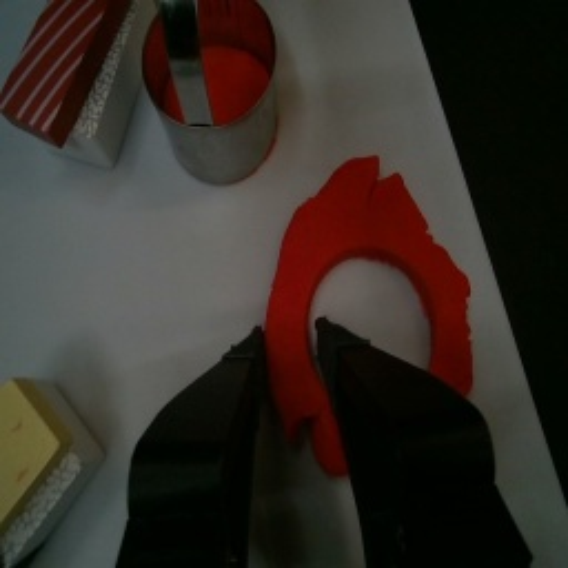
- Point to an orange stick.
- I don't see any orange stick in this image.
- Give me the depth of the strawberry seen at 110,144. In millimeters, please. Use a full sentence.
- I can't answer that: there isn't a strawberry in the photo.
- What distance separates the surface at 318,87 from the camera? In millimeters, please. Use a full sentence.
- The photo places the surface at 318,87 at a depth of 180 mm.
